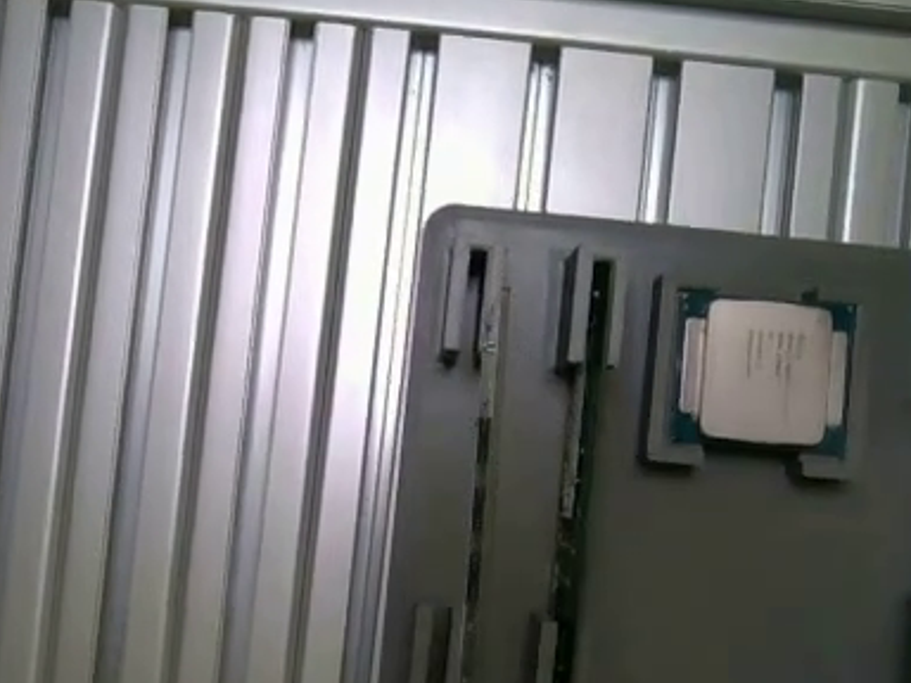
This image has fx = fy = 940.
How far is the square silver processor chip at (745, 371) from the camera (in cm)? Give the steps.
Physical span ≈ 4.8 cm
Edges: (684, 368), (845, 378)
Span in pixels = √((845 - 684)² + (378 - 368)²) = 161 px
Depth = focal length × physical span / span in pixels = 940 × 4.8 / 161 = 28.0 cm
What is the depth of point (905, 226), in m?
0.30
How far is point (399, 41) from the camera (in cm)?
30.2
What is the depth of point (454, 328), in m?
0.28
